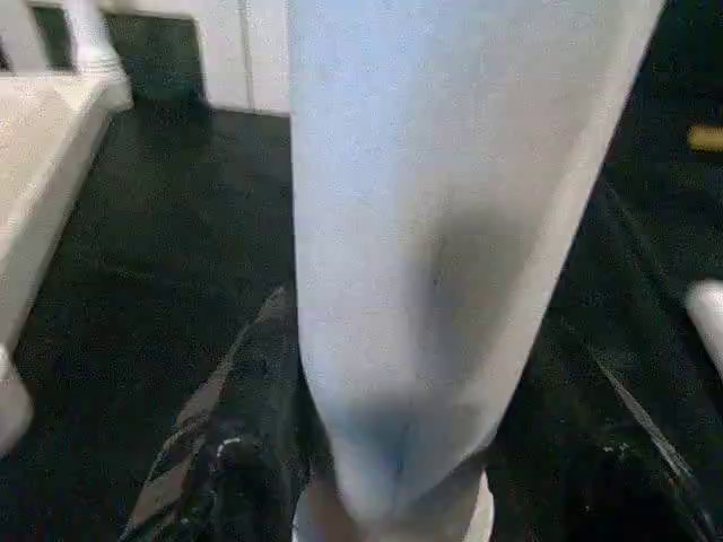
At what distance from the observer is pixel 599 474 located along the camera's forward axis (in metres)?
0.061

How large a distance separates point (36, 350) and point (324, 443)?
0.214 m

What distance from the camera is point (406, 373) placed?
0.067 metres

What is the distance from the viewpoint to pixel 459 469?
0.081m

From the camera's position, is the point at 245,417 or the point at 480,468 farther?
the point at 480,468

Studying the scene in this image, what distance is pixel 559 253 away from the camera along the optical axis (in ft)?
0.205

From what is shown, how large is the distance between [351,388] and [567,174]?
4.4 centimetres

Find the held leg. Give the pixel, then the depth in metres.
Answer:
(452, 225), 0.054 metres

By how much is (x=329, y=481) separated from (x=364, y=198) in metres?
0.060

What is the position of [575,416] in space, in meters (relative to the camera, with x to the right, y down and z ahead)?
(0.031, 0.021, 0.065)

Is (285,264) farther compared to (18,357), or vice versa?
(285,264)

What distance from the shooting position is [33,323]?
239mm

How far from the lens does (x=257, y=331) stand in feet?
0.260

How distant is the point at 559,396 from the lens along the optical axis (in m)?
0.069

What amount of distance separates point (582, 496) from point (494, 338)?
2.6 centimetres

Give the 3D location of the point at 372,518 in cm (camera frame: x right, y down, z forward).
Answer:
(0.2, 4.8, 8.6)

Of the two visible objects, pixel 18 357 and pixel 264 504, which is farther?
pixel 18 357

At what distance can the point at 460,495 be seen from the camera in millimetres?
87
